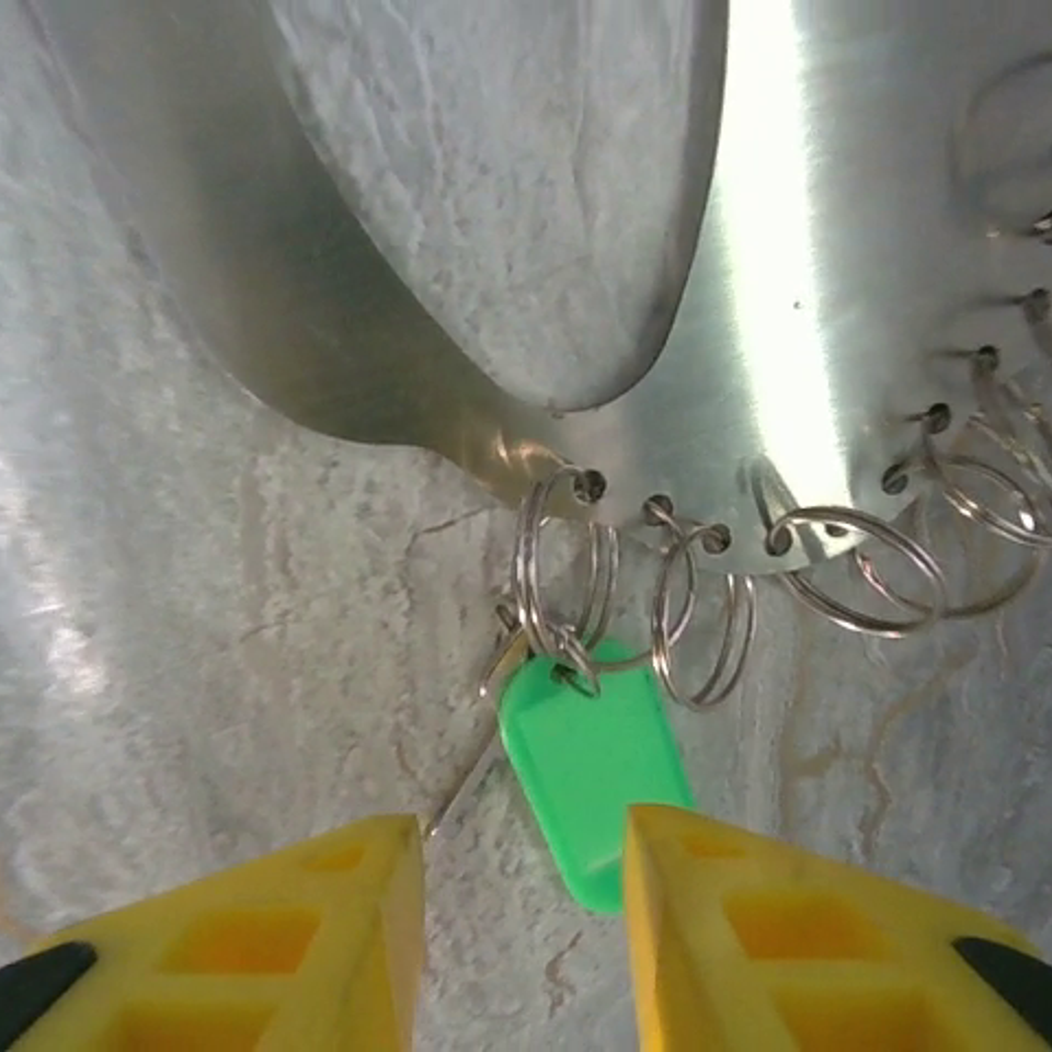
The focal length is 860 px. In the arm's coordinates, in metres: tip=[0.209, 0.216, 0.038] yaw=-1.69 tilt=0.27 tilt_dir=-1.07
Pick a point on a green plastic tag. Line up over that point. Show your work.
Green plastic tag: at (588, 757)
Going straight down, the gripper lands at: (482, 734)
Offset right in the image: about 0.014 m
Offset up in the image: about -0.002 m
Image right, in the arm's axes = (cos(yaw), sin(yaw)) = (cos(-1.69), sin(-1.69)) = (-0.119, -0.993)
Image up, in the arm's axes = (-sin(yaw), cos(yaw)) = (0.993, -0.119)
Move = offset right * image right + offset up * image up = 0.014 * (-0.119, -0.993) + (-0.002) * (0.993, -0.119) = (-0.004, -0.014) m
Target = tip + move = (0.209, 0.216) + (-0.004, -0.014) = (0.205, 0.202) m
Distance to move = sqrt((-0.004)^2 + (-0.014)^2) = 0.015 m
Lined up before moving (within 0.02 m)? 0.015 < 0.02, so yes
